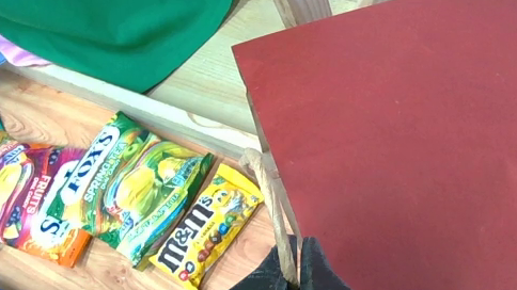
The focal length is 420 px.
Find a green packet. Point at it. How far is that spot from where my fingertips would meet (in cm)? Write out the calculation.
Where the fingertips would meet: pixel (299, 247), depth ≈ 14.9 cm
Green packet: pixel (134, 183), depth ≈ 42.3 cm
Forward = object depth - fingertip depth = 42.3 - 14.9 = 27.4 cm
Right of the fingertips ≈ -18.1 cm
Down from the fingertips ≈ -2.8 cm
Straight-line distance = √(forward² + right² + down²) = √(27.4² + (-18.1)² + (-2.8)²) = 33.0 cm
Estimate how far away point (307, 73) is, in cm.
23.6
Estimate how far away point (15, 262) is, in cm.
46.7
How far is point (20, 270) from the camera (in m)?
0.462
